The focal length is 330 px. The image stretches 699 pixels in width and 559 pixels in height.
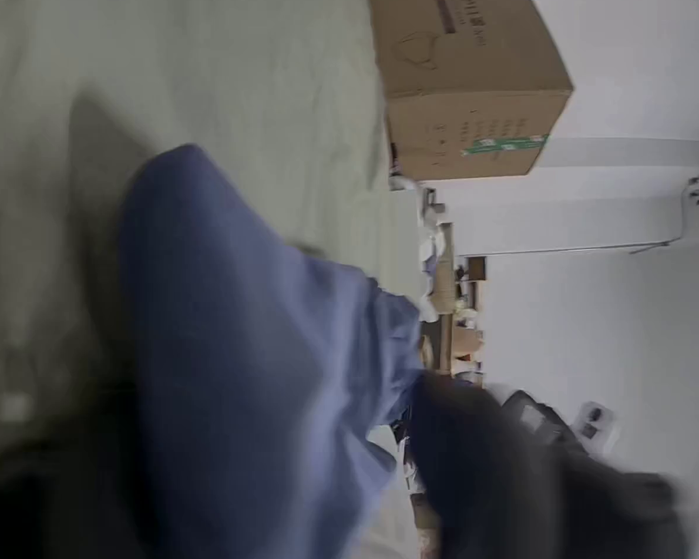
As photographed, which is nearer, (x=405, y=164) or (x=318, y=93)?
(x=318, y=93)

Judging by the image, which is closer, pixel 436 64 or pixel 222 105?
pixel 222 105

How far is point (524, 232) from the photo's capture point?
107.43 inches

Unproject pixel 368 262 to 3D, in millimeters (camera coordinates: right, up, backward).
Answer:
(23, 20, -409)

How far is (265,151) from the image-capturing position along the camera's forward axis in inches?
5.80

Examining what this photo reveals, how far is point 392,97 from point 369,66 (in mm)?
206

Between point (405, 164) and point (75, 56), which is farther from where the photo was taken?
point (405, 164)

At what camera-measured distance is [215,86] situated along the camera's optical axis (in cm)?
10.5

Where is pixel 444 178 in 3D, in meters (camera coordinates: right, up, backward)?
(0.359, 0.361, -1.165)

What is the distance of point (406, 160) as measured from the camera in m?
1.035

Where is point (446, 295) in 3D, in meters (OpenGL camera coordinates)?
(0.502, -0.091, -1.698)

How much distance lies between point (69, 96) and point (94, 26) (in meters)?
0.023

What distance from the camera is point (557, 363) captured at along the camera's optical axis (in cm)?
265.9

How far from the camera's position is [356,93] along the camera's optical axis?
0.378m

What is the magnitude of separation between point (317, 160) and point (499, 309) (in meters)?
2.946

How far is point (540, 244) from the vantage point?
2.697 metres

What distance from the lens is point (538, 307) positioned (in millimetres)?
2745

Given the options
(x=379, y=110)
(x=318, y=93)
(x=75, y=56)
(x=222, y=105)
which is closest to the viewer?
(x=75, y=56)

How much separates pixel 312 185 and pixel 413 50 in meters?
0.735

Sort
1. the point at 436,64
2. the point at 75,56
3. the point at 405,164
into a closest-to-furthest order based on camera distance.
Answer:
the point at 75,56 < the point at 436,64 < the point at 405,164

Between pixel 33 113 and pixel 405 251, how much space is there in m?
0.681

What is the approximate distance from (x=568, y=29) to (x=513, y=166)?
75.9 cm

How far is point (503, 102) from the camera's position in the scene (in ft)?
2.267
